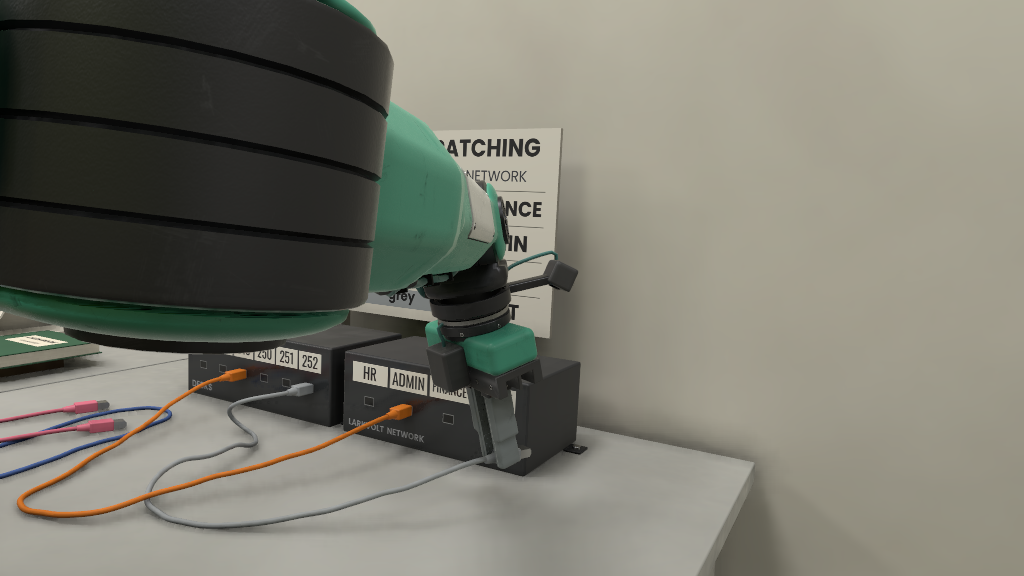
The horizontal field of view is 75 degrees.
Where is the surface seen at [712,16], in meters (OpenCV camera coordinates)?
(0.234, -0.317, 0.776)

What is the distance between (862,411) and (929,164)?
27.1cm

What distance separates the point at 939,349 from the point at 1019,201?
0.534 feet

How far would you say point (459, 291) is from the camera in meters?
0.55

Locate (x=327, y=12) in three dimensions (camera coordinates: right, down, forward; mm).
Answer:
(-44, -66, 159)

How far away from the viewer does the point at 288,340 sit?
0.84m

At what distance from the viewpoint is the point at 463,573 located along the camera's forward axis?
19.75 inches

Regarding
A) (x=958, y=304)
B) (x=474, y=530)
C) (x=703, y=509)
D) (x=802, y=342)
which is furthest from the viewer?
(x=802, y=342)

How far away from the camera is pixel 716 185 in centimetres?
78.7

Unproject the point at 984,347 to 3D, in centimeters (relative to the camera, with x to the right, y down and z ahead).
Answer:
(47.9, 6.0, 67.3)

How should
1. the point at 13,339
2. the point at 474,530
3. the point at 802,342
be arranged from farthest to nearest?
1. the point at 13,339
2. the point at 802,342
3. the point at 474,530

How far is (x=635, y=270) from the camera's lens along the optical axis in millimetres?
841

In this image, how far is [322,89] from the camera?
16.0 centimetres

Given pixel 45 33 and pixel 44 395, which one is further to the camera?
pixel 44 395

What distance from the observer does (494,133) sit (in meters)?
0.85

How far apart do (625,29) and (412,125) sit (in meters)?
0.64

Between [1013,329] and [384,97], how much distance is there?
72.1 centimetres

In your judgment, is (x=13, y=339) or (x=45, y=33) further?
(x=13, y=339)

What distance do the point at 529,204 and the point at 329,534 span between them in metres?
0.46

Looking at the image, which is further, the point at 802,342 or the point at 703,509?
the point at 802,342

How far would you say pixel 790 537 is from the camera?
0.78 meters

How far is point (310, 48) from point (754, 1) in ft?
2.39

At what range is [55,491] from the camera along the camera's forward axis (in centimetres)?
60.6
